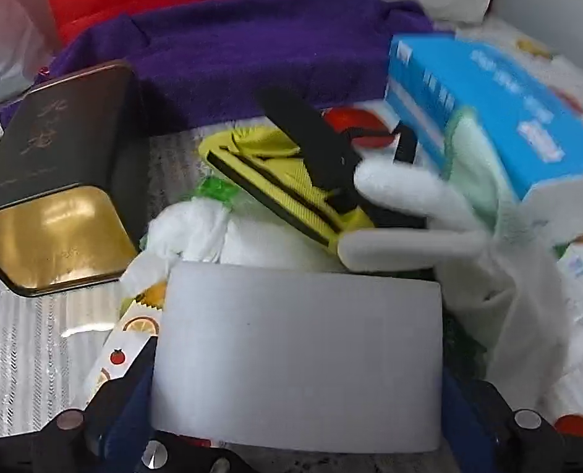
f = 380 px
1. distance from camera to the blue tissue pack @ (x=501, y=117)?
Approximately 164 mm.
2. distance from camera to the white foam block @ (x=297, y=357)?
Approximately 96 mm.
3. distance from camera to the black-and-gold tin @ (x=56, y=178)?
Approximately 129 mm.
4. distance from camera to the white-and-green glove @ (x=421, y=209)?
Approximately 130 mm.
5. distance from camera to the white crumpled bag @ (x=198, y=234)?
Approximately 139 mm.
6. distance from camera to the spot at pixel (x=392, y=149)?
Approximately 237 mm.
